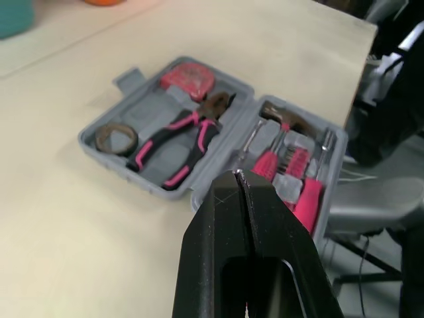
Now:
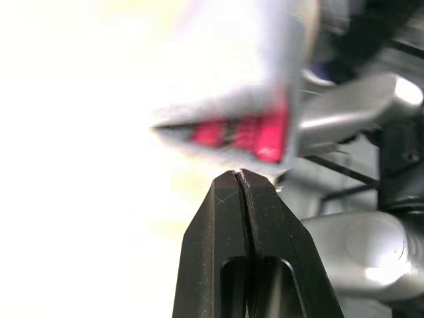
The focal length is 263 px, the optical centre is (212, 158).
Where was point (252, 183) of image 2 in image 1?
on the gripper
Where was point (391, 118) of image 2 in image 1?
[415, 223]
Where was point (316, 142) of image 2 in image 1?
[337, 227]
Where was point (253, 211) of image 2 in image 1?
on the gripper
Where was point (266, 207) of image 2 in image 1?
on the gripper
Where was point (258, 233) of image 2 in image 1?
on the gripper
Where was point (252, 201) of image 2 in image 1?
on the gripper
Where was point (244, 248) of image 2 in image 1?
on the gripper
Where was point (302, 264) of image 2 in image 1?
on the gripper
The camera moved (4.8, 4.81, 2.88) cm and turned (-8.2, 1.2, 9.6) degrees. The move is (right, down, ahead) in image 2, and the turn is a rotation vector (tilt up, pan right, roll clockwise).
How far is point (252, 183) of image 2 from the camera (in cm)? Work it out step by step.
Match in image 1: it moves with the camera, so can't triangulate
Depth by eye ≈ 7.9 cm
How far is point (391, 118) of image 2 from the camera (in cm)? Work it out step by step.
Match in image 1: (415, 223)
Lens distortion: small
Corrected for the turn = (415, 223) rotated by (8.2, -1.2, -9.6) degrees = (408, 151)
Disparity in y = 151 - 118 = 33 px
Pixels from centre = 151 - 158 = -7 px
Depth = (focal length × move down - pixels from centre × move ahead) / disparity = (263 × 4.81 - (-7) × 2.88) / 33 = (1265.03 - (-20.16)) / 33 = 1285.19 / 33 = 38.9 cm
